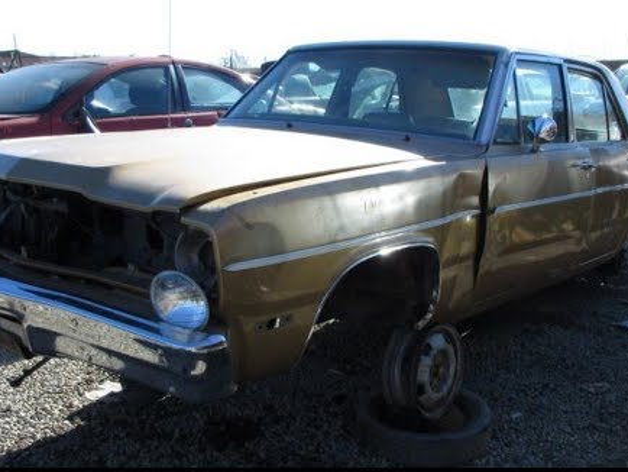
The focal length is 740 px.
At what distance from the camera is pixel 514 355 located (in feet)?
13.3

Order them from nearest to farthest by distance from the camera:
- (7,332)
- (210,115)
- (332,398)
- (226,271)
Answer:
(226,271)
(7,332)
(332,398)
(210,115)

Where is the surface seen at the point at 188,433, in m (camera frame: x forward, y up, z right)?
(3.13, -0.83, -0.52)

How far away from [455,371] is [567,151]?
4.69 feet

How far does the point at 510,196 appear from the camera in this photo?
3.39 m

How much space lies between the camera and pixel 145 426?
10.4 feet

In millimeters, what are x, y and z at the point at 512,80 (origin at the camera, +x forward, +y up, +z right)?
(3609, 767, 982)

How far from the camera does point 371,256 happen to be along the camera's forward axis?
8.75ft

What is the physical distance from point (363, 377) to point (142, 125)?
9.46 ft

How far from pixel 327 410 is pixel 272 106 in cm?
169

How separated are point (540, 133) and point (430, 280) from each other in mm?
980

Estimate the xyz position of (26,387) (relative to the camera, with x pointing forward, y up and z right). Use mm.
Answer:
(3513, -714, -1358)

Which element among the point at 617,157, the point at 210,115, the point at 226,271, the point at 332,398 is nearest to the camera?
the point at 226,271

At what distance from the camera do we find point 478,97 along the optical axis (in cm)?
352

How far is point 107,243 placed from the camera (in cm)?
284

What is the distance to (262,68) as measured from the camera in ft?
18.4

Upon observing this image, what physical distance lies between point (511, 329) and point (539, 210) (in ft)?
3.56

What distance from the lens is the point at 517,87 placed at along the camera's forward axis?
12.0 ft

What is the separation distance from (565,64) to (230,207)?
2.66 m

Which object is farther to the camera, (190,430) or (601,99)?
(601,99)

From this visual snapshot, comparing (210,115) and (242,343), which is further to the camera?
(210,115)

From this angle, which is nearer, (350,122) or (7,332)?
(7,332)

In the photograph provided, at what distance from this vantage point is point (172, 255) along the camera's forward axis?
8.55ft
